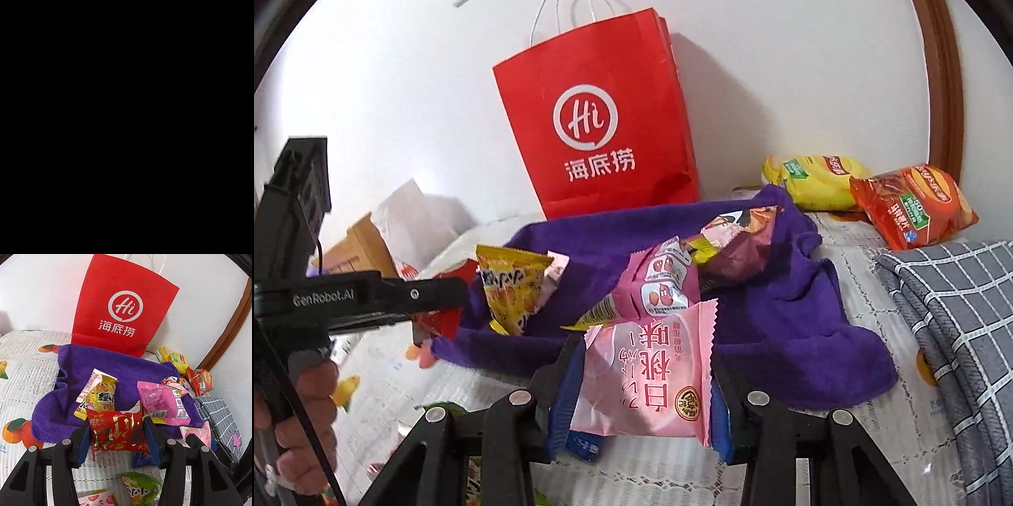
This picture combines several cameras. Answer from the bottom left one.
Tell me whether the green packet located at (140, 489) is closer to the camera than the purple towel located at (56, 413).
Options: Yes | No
Yes

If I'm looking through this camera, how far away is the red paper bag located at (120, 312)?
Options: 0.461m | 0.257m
0.257m

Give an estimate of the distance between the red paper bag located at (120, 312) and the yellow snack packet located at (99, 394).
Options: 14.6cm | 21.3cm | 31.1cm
21.3cm

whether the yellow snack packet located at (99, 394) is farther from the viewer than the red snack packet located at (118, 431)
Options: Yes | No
Yes

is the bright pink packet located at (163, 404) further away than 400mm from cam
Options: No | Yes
No

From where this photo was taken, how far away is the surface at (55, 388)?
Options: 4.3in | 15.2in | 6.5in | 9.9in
6.5in

